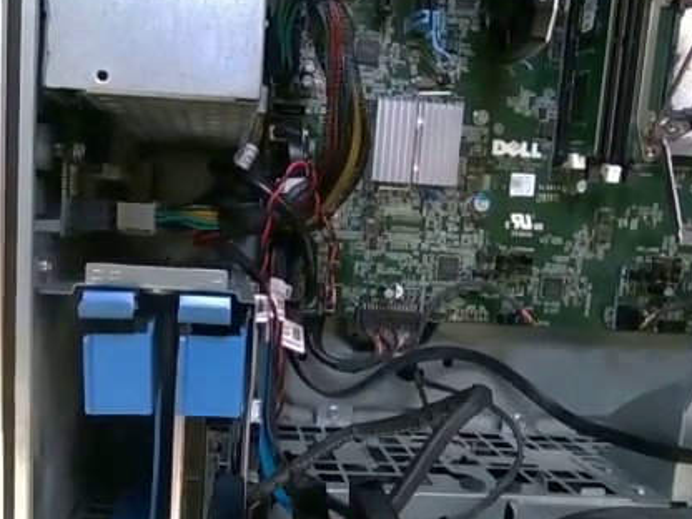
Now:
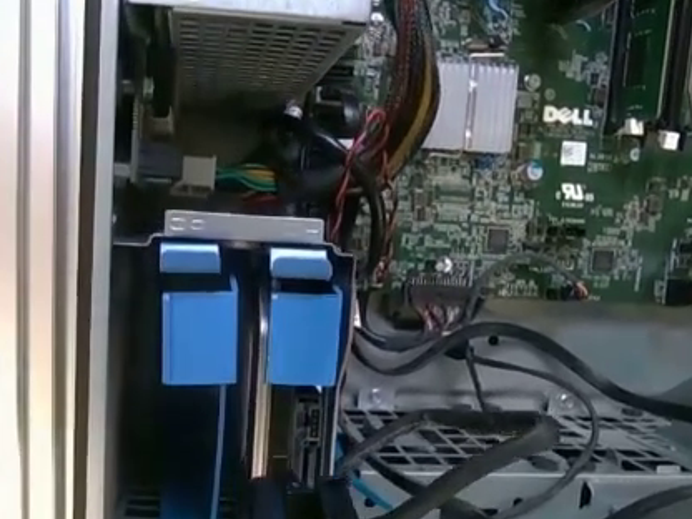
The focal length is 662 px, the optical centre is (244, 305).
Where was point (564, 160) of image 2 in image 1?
[513, 191]
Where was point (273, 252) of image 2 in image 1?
[182, 299]
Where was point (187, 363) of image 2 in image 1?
[106, 396]
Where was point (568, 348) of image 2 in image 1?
[518, 371]
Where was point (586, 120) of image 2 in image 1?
[534, 153]
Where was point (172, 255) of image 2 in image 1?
[88, 303]
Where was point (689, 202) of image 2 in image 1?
[638, 231]
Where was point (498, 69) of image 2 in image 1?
[444, 106]
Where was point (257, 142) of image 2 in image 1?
[214, 177]
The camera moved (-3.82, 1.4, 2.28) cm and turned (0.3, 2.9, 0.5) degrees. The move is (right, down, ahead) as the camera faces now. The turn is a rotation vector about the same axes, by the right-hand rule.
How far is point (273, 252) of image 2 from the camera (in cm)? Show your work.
In image 1: (182, 299)
Lens distortion: small
Without the rotation = (182, 299) rotated by (-0.3, -2.9, -0.5) degrees = (148, 303)
Shift in x = 148 - 273 = -125 px
Pixels from centre = 148 - 244 = -96 px
Depth = (focal length * move right - pixels from centre * move ahead) / shift = (662 * (-3.82) - (-96) * 2.28) / (-125) = (-2528.84 - (-218.88)) / (-125) = -2309.96 / (-125) = 18.5 cm
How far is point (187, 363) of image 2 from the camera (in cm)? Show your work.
In image 1: (106, 396)
Lens distortion: small
Without the rotation = (106, 396) rotated by (-0.3, -2.9, -0.5) degrees = (71, 402)
Shift in x = 71 - 187 = -116 px
Pixels from centre = 71 - 244 = -173 px
Depth = (focal length * move right - pixels from centre * move ahead) / shift = (662 * (-3.82) - (-173) * 2.28) / (-116) = (-2528.84 - (-394.44)) / (-116) = -2134.4 / (-116) = 18.4 cm
